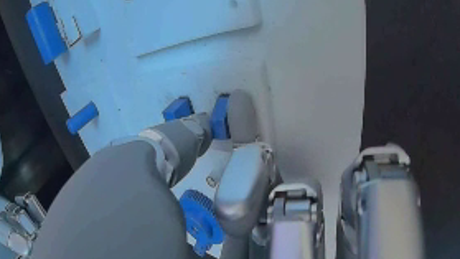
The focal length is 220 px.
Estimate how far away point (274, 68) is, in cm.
11.3
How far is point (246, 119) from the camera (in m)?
0.122
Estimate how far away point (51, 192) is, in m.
1.054
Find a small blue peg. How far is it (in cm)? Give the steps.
Location: (200, 220)
Opposite edges: (190, 191), (210, 248)
Apparent size = sqrt((210 - 190)^2 + (248 - 191)^2) = 60 px
Actual size: about 5.9 cm
Depth = focal length * actual size / apparent size = 220 * 5.9 / 60 = 21.6 cm
